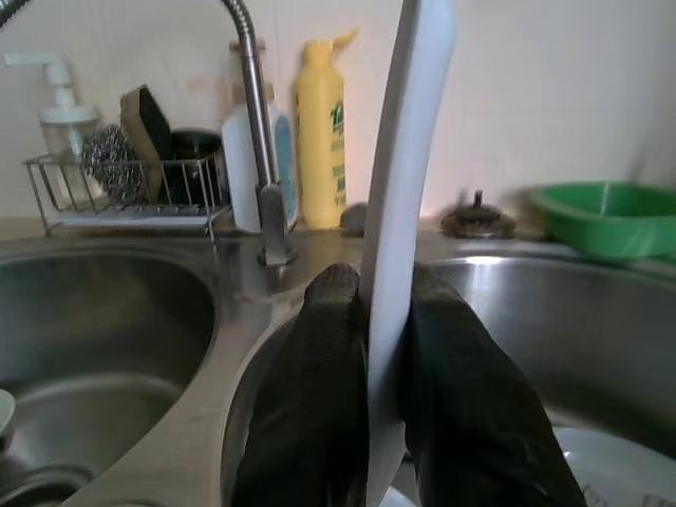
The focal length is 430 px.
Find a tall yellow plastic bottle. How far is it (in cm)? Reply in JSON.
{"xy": [320, 133], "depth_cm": 42.2}
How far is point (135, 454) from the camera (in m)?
0.203
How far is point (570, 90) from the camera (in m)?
0.426
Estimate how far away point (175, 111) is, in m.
0.473
